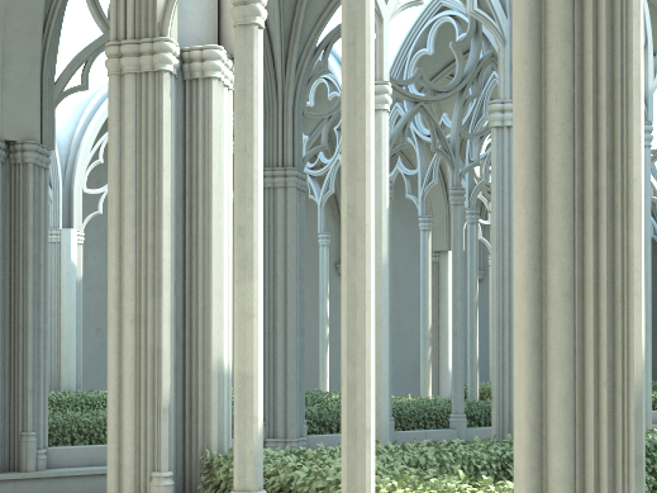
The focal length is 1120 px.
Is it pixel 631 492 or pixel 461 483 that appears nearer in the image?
pixel 631 492

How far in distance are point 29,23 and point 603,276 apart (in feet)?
31.9

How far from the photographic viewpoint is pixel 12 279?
41.4 feet

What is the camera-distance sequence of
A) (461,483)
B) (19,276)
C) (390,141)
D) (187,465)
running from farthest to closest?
1. (390,141)
2. (19,276)
3. (187,465)
4. (461,483)

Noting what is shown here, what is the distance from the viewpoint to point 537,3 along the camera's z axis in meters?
4.75

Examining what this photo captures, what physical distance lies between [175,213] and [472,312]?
10.5 meters

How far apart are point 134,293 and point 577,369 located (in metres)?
4.65

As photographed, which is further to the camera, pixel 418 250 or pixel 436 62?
pixel 418 250

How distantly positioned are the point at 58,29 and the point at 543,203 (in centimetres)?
987

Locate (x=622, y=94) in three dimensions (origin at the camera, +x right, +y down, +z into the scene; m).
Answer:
(1.19, -0.61, 4.62)

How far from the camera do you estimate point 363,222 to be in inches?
243

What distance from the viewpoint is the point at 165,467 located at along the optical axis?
8.30 meters

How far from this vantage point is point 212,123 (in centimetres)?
876

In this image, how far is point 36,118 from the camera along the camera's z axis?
1284 centimetres

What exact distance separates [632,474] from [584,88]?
1.58m

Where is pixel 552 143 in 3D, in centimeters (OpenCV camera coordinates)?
(92, -42, 467)

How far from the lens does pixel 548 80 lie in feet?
15.5

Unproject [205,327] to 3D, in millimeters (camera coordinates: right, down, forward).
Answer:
(-948, 626, 8629)

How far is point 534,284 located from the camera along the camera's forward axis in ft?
15.2

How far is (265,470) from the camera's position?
768cm

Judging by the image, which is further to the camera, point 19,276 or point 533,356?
point 19,276

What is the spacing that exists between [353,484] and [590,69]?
2.63 metres

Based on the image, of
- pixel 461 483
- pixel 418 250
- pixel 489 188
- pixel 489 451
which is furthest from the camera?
pixel 418 250
